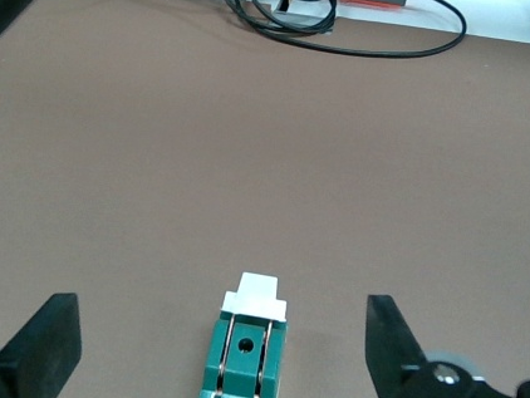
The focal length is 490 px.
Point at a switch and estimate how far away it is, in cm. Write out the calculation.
Location: (244, 360)
Endpoints: (207, 354), (279, 366)
Span in pixels = sqrt((279 - 207)^2 + (366 - 354)^2) = 73 px
Actual span ≈ 4.1 cm
Depth = focal length * actual span / span in pixels = 490 * 4.1 / 73 = 27.5 cm
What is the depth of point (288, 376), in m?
0.31
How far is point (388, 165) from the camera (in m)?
0.44
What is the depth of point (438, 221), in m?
0.40
